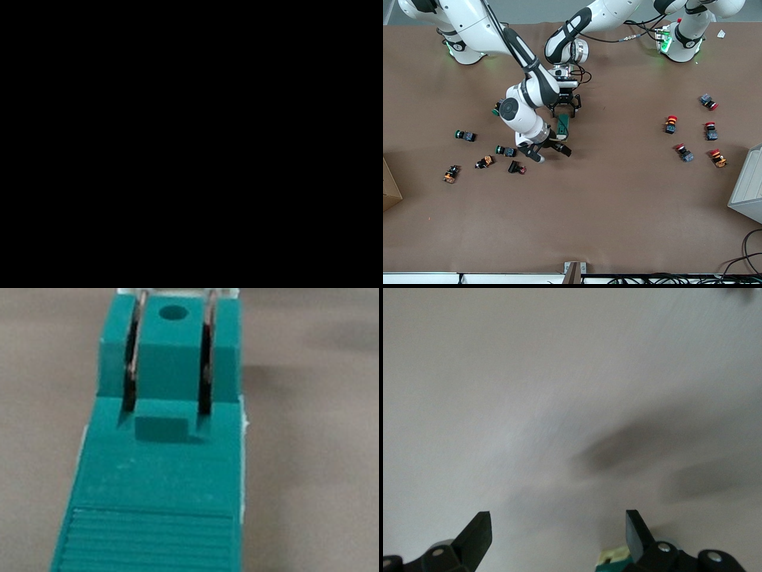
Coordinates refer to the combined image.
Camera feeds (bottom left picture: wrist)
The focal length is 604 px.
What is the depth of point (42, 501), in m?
0.187
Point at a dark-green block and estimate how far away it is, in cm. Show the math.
Position in the image: (156, 494)
Opposite edges: (78, 457), (244, 462)
Apparent size = sqrt((244 - 78)^2 + (462 - 457)^2) = 166 px
Physical size: about 4.3 cm
Distance from the camera = focal length * physical size / apparent size = 604 * 4.3 / 166 = 15.6 cm
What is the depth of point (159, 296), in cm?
18.9
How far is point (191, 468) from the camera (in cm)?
15.4
